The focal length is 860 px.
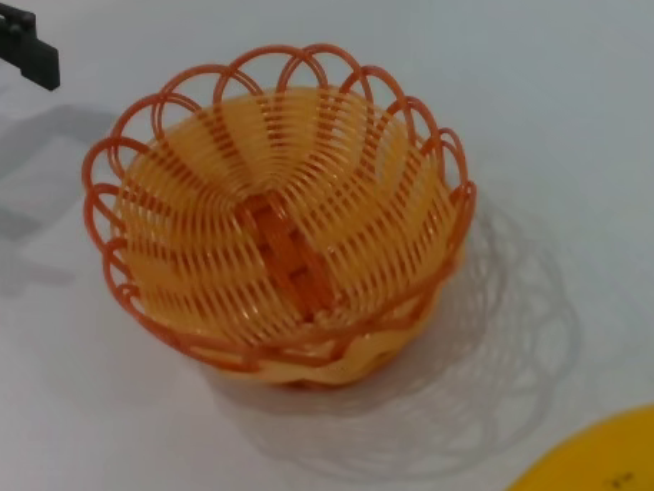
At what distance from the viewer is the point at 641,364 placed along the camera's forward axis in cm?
25.8

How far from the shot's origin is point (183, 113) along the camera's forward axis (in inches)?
16.60

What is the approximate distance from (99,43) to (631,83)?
0.32 meters

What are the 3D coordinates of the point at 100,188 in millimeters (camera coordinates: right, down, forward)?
(-87, -22, 334)

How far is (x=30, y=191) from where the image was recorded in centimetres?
41.3

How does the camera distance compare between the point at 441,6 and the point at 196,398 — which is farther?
the point at 441,6

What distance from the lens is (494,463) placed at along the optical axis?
24.3 cm

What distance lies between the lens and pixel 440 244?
0.28m

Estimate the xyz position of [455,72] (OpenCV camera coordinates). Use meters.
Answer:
(0.061, -0.082, 0.409)

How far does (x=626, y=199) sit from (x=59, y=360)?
21.3cm

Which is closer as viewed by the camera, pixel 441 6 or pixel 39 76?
pixel 39 76

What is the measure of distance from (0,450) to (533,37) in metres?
0.30

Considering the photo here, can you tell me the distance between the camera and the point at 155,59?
1.625 feet

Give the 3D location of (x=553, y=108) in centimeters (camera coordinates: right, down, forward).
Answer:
(9.6, -5.8, 36.9)

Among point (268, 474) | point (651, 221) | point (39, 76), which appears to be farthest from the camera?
point (39, 76)

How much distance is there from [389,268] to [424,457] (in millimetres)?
75

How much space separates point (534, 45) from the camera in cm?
41.3

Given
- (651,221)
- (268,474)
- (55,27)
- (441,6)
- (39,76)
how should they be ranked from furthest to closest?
(55,27), (441,6), (39,76), (651,221), (268,474)

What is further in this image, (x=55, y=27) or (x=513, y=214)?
(x=55, y=27)

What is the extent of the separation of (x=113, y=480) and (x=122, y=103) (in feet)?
0.81

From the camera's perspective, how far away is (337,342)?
244mm

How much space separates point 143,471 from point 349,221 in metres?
0.12

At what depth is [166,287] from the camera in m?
0.31
